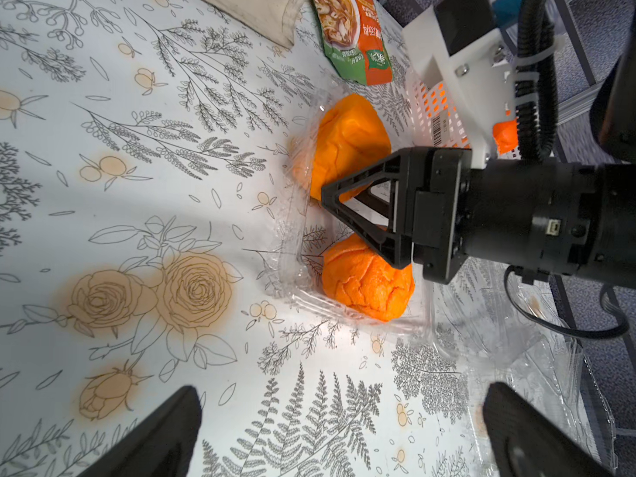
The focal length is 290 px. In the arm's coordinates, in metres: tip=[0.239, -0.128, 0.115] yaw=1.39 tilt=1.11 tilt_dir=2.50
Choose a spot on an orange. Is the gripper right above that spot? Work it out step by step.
Orange: at (362, 282)
Where the gripper would land: (218, 393)
Error right in the image ≈ 0.064 m
Error up in the image ≈ 0.060 m
Image right, in the arm's axes = (cos(yaw), sin(yaw)) = (cos(1.39), sin(1.39)) = (0.180, 0.984)
Image up, in the arm's axes = (-sin(yaw), cos(yaw)) = (-0.984, 0.180)
Move = error right × image right + error up × image up = 0.064 × (0.180, 0.984) + 0.060 × (-0.984, 0.180) = (-0.048, 0.074) m
New position = tip + move = (0.239, -0.128) + (-0.048, 0.074) = (0.191, -0.054) m
Distance to move = √((-0.048)² + 0.074²) = 0.088 m
Lined up (within 0.02 m)? 0.088 ≥ 0.02, so no
